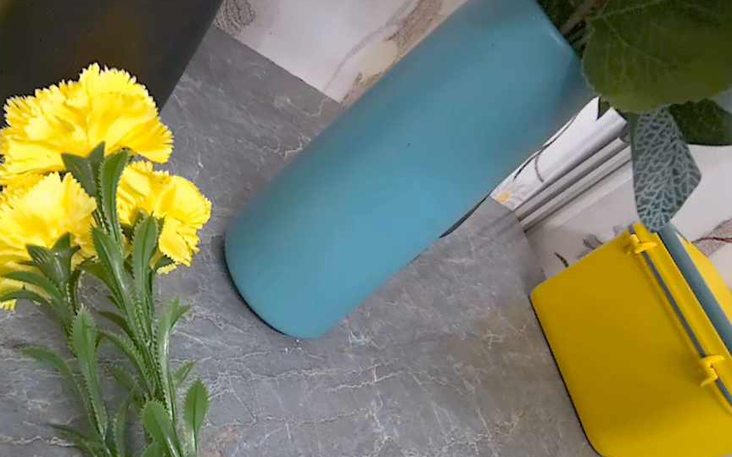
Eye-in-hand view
Q1. Need depth of the point at (266, 227) from the camera. Round it.
A1. 34 centimetres.

Q2. Given 50 centimetres, is the point at (134, 446) nearer the camera than that? Answer yes or no.
A2. Yes.

Q3. How far off is the point at (136, 346) from the point at (36, 102)? Round it.
A3. 10 centimetres.

Q4. Is the point at (299, 389) nearer the camera than the point at (36, 102), or is it the reverse?
A4. The point at (36, 102).

